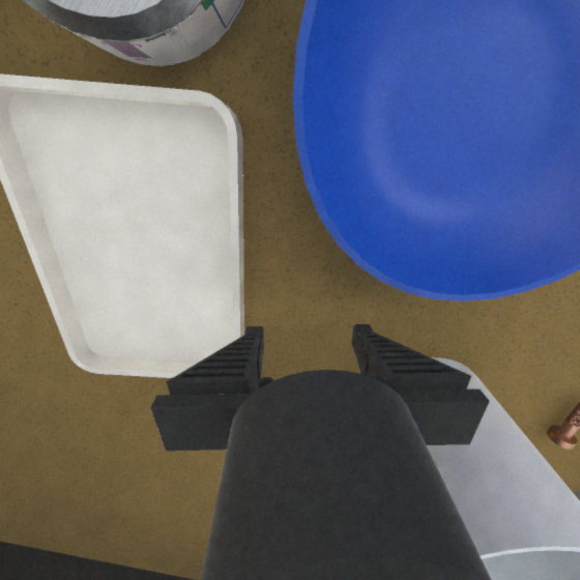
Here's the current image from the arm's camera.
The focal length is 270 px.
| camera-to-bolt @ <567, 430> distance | 19.3 cm. |
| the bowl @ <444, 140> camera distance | 11.6 cm. |
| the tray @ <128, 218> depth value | 13.3 cm. |
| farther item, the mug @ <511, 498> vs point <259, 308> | Point <259, 308>. |
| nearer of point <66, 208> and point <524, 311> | Point <66, 208>. |
